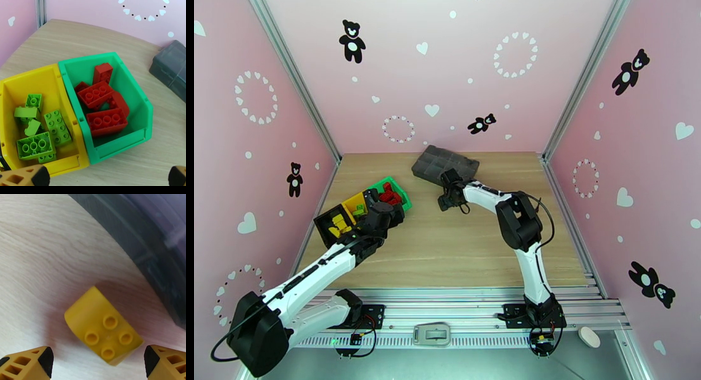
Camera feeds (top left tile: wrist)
1. Forward gap along the approach axis between gripper tips and the yellow bin @ (x=38, y=78), in centimeters? Round it.
approximately 18 cm
2. In this picture, the yellow bin @ (x=38, y=78) is left of the gripper or right?
left
3. what's the forward distance to the green bin @ (x=140, y=101) from the fingertips along the gripper's axis
(in centimeters) Round it.
approximately 16 cm
4. What direction, left or right, puts the gripper in line with the green bin @ (x=140, y=101)?
right
